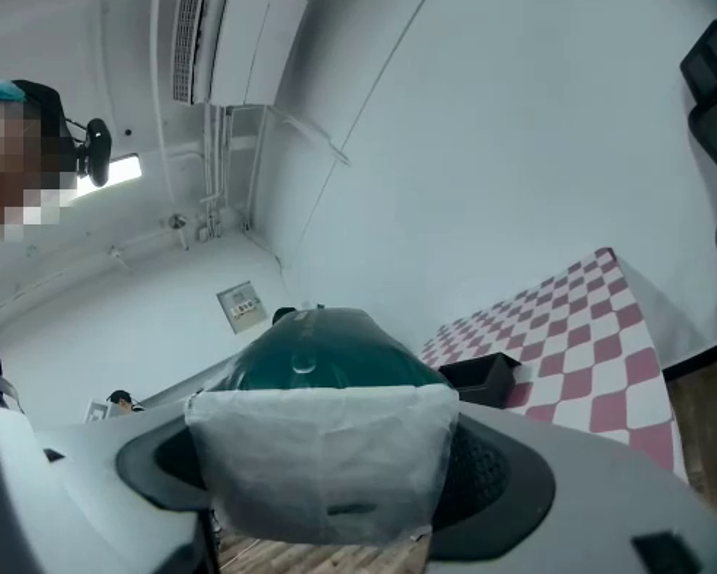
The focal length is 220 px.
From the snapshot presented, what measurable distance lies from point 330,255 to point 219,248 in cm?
162.7

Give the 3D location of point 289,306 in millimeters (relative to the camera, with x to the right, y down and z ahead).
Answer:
(-876, 252, 2691)

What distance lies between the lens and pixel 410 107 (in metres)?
0.983

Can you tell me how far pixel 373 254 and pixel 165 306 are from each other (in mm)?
2327

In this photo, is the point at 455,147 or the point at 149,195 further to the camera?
the point at 149,195

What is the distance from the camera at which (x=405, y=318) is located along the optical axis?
1.633 meters

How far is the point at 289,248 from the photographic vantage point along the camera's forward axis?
2.445 meters

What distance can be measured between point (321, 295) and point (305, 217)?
2.736ft

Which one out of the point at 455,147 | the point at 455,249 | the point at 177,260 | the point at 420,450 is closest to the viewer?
the point at 420,450

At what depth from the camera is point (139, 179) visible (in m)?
1.317

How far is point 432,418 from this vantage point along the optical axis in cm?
6.5

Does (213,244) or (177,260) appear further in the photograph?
(213,244)

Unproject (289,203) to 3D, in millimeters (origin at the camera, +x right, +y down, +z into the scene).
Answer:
(-684, -856, 2072)

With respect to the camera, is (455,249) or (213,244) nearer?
(455,249)

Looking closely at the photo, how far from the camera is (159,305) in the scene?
1.873 meters

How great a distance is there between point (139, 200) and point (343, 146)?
6.615ft

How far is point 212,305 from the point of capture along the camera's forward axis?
2194 mm

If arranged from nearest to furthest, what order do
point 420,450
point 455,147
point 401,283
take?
1. point 420,450
2. point 455,147
3. point 401,283

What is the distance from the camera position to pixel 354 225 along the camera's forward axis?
1.621m

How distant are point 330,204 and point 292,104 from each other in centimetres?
96.5

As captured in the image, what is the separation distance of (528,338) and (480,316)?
510mm

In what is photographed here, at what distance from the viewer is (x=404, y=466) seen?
0.061 metres

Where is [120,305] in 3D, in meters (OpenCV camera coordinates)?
(-2.634, 0.200, 1.612)
